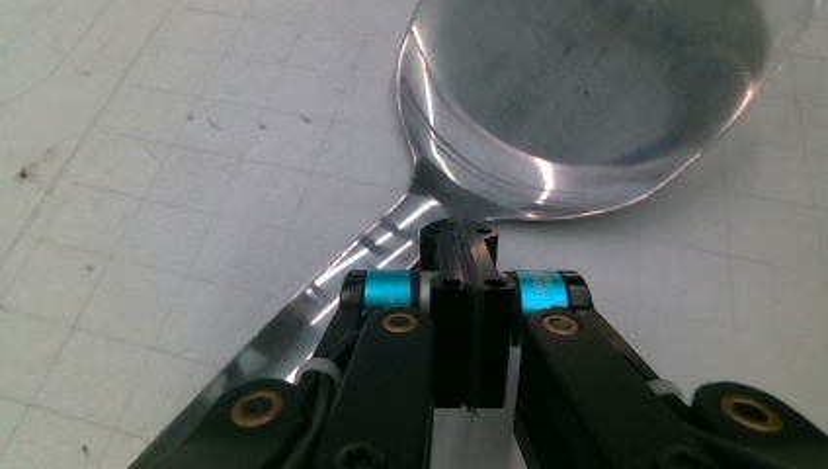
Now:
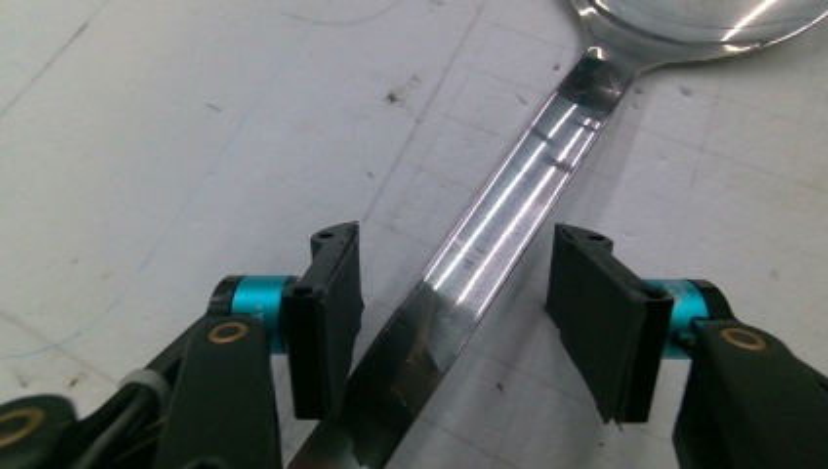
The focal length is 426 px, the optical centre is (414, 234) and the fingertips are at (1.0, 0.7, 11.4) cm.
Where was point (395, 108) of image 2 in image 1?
[25, 184]
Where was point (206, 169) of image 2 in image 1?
out of view
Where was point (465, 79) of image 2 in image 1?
[102, 142]
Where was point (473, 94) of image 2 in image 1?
[106, 159]
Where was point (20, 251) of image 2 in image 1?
out of view
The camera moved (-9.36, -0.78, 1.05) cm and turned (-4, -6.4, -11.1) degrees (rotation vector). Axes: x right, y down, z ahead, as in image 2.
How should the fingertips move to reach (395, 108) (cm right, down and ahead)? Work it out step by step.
Same point in image 1: (25, 184)
Lens distortion: small
With the camera's turn undone = (25, 184) rotated by (4, 6.4, 11.1) degrees = (117, 95)
Shift in x = 117 - 395 = -278 px
Pixels from centre = 117 - 414 = -297 px
Depth = (focal length * move right - pixels from centre * move ahead) / shift = (426 * (-9.36) - (-297) * 1.05) / (-278) = (-3987.36 - (-311.85)) / (-278) = -3675.51 / (-278) = 13.2 cm
Right of the camera = (x - centre x) * depth / focal length = (395 - 414) * 13.2 / 426 = -0.6 cm
Down from the camera = (y - centre y) * depth / focal length = (108 - 234) * 13.2 / 426 = -3.9 cm
Offset = (right, down, depth) - fingertips = (-0.6, -3.9, 13.2) - (1.0, 0.7, 11.4) = (-1.6, -4.6, 1.8) cm
Between the fingers? no
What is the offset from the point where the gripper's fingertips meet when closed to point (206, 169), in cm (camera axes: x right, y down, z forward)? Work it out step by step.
Same point in image 1: out of view, so can't triangulate
Depth by eye: about 12.6 cm
Right of the camera = (x - centre x) * depth / focal length = (206 - 414) * 12.6 / 426 = -6.2 cm
Down from the camera = (y - centre y) * depth / focal length = (169 - 234) * 12.6 / 426 = -1.9 cm
Offset = (right, down, depth) - fingertips = (-6.2, -1.9, 12.6) - (1.0, 0.7, 11.4) = (-7.2, -2.6, 1.2) cm
Between the fingers? no
